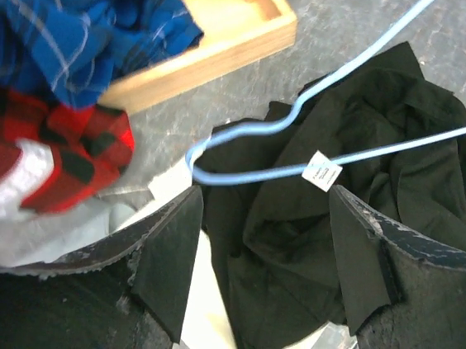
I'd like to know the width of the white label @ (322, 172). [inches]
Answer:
1.2 in
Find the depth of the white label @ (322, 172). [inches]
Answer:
13.1 in
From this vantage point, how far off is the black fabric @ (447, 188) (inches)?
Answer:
13.4 in
